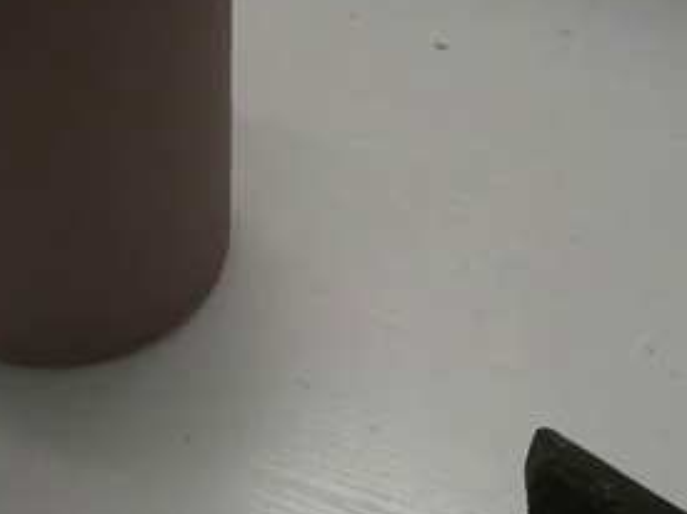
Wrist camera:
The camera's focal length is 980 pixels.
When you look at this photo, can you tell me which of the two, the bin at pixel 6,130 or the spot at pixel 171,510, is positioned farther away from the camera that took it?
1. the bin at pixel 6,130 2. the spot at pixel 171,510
2.
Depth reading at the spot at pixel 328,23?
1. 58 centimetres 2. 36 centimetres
1.
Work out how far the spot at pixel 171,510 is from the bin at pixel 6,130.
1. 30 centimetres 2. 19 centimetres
2.
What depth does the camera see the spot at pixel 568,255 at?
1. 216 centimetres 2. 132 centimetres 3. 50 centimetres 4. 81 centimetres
3.
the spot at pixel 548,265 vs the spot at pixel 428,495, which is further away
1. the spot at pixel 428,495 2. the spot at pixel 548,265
2.
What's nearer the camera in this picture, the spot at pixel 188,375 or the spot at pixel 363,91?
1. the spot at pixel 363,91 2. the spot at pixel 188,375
2.
